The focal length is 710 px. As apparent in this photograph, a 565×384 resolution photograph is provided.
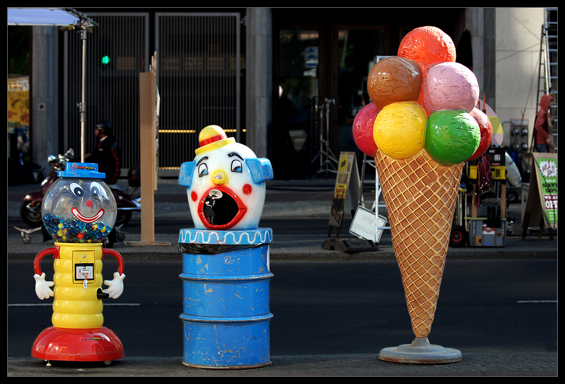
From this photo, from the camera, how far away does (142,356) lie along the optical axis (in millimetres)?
5840

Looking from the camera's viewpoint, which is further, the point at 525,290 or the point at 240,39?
the point at 240,39

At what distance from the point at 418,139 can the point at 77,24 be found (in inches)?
345

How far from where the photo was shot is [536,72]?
2302 centimetres

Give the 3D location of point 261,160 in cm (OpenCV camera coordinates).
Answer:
(-15, -23, 520)

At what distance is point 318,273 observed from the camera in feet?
32.6

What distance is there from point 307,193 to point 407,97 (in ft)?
51.0

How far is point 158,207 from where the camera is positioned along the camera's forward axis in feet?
58.7

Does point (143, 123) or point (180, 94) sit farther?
point (180, 94)

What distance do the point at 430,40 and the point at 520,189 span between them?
15042 millimetres

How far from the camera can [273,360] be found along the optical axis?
215 inches

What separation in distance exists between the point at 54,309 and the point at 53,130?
64.2ft

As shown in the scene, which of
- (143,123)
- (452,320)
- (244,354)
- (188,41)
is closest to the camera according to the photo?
(244,354)

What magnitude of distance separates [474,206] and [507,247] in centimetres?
91

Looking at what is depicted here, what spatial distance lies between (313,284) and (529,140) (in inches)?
645

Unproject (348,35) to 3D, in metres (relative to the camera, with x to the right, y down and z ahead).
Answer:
(2.33, -5.55, 25.41)

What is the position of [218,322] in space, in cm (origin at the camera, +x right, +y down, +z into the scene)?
(-45, 91, 500)

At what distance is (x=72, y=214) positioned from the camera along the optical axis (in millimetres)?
5246

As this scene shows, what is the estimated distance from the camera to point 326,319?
7.29 meters

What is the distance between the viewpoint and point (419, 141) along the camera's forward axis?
5035mm

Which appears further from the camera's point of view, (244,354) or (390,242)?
(390,242)

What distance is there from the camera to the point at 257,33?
2334 cm

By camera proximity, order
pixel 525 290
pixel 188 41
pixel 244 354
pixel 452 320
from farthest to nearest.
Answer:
pixel 188 41
pixel 525 290
pixel 452 320
pixel 244 354
